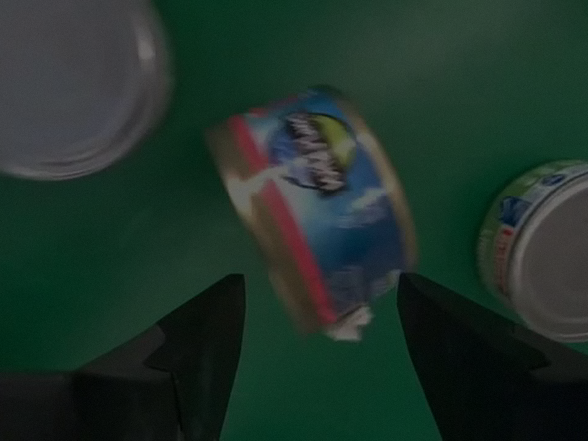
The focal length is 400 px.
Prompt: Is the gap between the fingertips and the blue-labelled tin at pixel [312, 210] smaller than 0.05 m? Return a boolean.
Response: true

